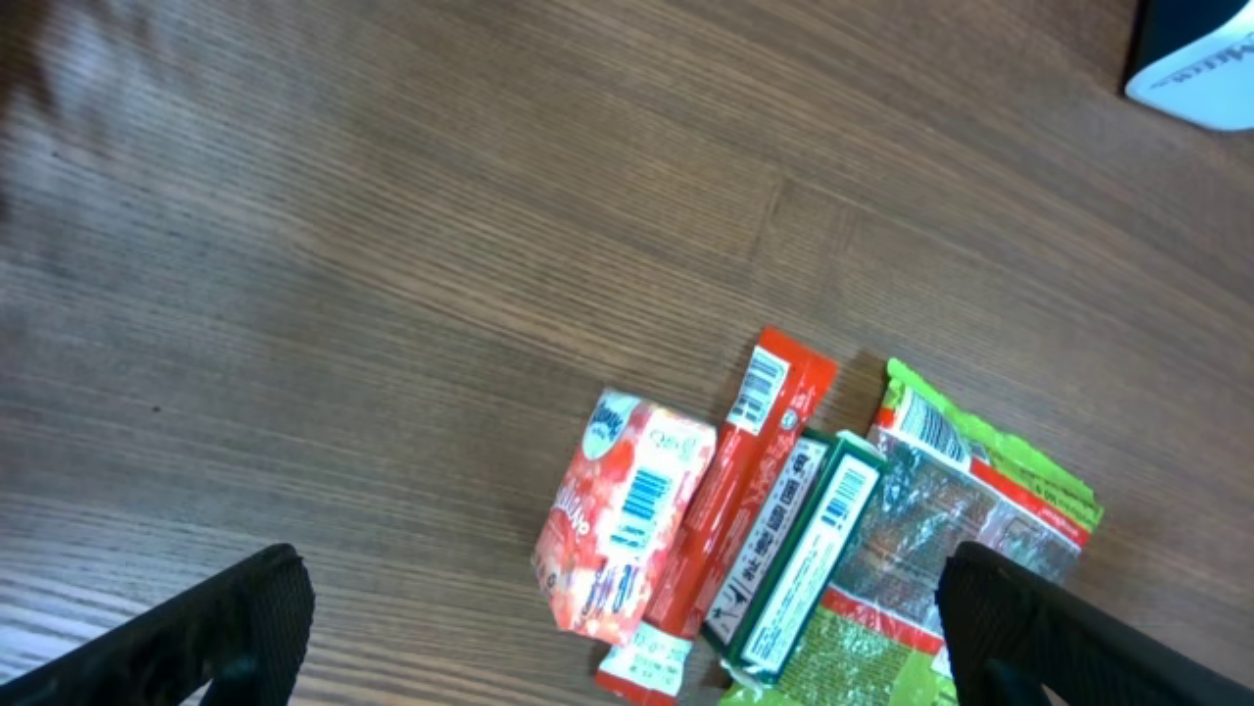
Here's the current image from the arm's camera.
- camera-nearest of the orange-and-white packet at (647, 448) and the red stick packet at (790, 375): orange-and-white packet
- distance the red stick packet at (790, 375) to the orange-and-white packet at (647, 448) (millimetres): 88
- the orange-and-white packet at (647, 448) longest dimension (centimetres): 7.1
